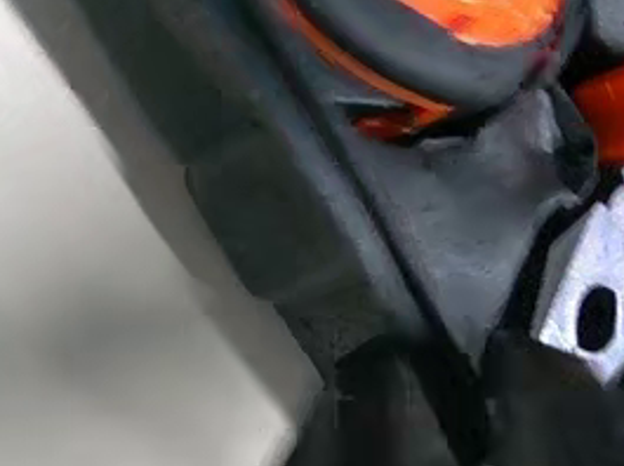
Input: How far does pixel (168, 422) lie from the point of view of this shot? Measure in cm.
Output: It's about 10.7cm away.
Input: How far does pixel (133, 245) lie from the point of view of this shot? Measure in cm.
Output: It's about 10.9cm away.
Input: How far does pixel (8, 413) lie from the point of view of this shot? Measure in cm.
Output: It's about 9.7cm away.
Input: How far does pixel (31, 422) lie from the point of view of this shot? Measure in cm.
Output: It's about 9.8cm away.
